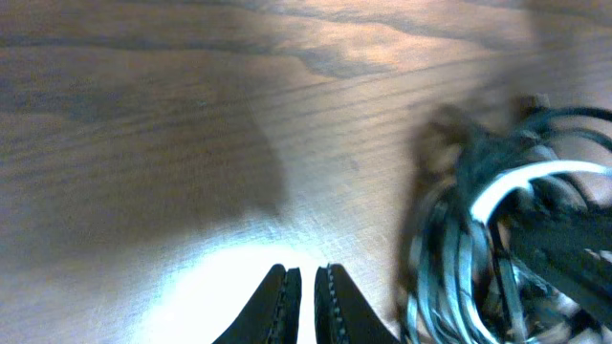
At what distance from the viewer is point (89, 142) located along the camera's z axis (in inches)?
3.85

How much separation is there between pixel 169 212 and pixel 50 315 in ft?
0.158

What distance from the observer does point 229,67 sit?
111 mm

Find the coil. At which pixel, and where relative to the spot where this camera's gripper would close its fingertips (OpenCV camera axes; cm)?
(497, 238), offset (8.3, -0.5, 3.8)

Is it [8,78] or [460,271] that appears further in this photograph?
[460,271]

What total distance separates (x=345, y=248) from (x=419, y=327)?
0.059m

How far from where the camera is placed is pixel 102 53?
0.316 feet

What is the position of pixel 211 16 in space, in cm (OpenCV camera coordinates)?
(-3.3, -5.4, 10.6)

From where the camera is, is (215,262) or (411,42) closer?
(215,262)

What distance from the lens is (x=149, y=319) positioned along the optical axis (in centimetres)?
11.0

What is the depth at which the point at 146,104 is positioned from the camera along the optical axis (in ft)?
0.336

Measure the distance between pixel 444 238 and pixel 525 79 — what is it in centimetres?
10.3

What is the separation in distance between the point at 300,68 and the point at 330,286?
0.081 m

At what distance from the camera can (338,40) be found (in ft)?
0.407

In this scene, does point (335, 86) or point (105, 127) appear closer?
point (105, 127)

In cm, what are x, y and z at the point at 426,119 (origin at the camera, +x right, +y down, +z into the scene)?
(5.5, -2.5, 14.5)

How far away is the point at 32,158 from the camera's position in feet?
0.305

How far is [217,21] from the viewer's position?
4.22 inches
